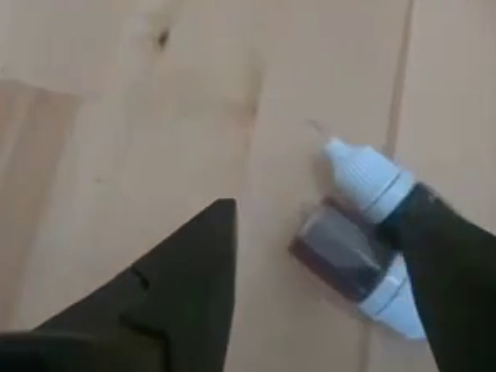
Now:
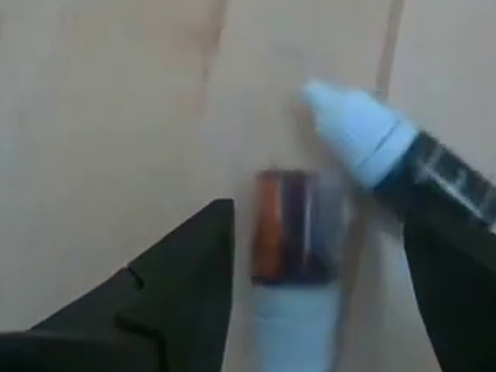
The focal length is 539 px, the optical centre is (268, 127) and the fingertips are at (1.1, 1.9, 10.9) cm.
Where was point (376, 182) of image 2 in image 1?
[381, 220]
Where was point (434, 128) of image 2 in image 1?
[430, 178]
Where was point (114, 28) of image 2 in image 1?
[171, 107]
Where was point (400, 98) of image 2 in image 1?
[405, 156]
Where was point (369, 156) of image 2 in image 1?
[376, 199]
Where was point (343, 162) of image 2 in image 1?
[355, 204]
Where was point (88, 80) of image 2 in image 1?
[151, 149]
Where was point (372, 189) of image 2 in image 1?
[379, 225]
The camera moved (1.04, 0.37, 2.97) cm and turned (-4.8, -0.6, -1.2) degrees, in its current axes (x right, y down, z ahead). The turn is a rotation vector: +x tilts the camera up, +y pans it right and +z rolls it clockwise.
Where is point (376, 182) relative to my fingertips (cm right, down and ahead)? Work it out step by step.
Same point in image 1: (381, 220)
Lens distortion: small
With the camera's turn undone = (381, 220) rotated by (4.8, 0.6, 1.2) degrees = (384, 177)
Shift in x = 384 - 376 = 8 px, too small to triangulate
Estimated depth: about 11.4 cm
Right of the camera = (x - centre x) * depth / focal length = (376 - 268) * 11.4 / 539 = 2.3 cm
Down from the camera = (y - centre y) * depth / focal length = (182 - 127) * 11.4 / 539 = 1.2 cm
From the fingertips = (right, down, depth) - fingertips = (2.3, 1.2, 11.4) - (1.1, 1.9, 10.9) = (1.2, -0.7, 0.5) cm
Would closing now pinch that exact spot? maybe
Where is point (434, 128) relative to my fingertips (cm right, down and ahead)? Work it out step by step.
Same point in image 1: (430, 178)
Lens distortion: small, but the shift is too small to rely on once the turn is undone
Estimated depth: about 13.2 cm
Right of the camera = (x - centre x) * depth / focal length = (434 - 268) * 13.2 / 539 = 4.1 cm
Down from the camera = (y - centre y) * depth / focal length = (128 - 127) * 13.2 / 539 = 0.0 cm
From the fingertips = (right, down, depth) - fingertips = (4.1, 0.0, 13.2) - (1.1, 1.9, 10.9) = (3.0, -1.9, 2.3) cm
Would closing now pinch that exact spot? no
